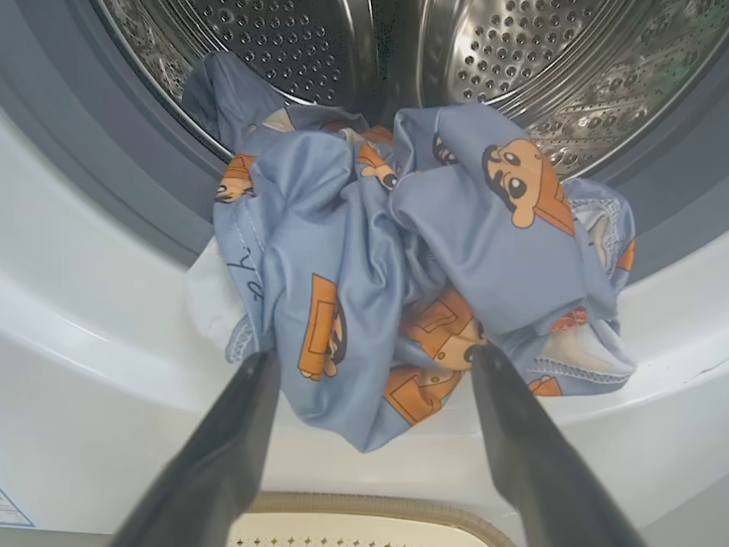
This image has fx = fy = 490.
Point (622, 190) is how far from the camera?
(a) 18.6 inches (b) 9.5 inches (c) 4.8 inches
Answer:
b
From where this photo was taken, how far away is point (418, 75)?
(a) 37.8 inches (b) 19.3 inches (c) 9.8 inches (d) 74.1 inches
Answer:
b
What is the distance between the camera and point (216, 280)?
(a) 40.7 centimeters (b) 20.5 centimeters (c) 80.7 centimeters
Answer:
b
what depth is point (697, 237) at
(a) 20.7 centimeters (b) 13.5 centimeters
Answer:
a
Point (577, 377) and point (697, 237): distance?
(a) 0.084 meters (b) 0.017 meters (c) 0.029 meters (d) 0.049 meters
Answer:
a
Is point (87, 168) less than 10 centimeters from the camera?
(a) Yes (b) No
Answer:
b
